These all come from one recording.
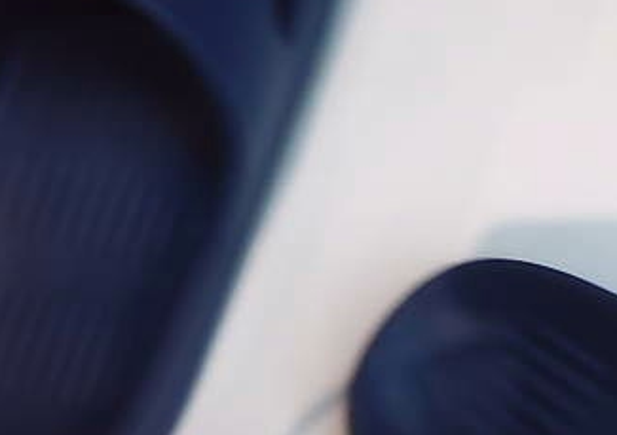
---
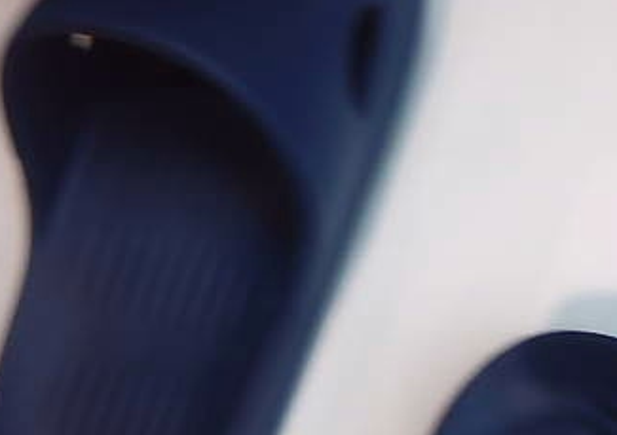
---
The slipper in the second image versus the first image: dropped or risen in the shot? dropped
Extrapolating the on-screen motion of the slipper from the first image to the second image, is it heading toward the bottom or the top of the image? the bottom
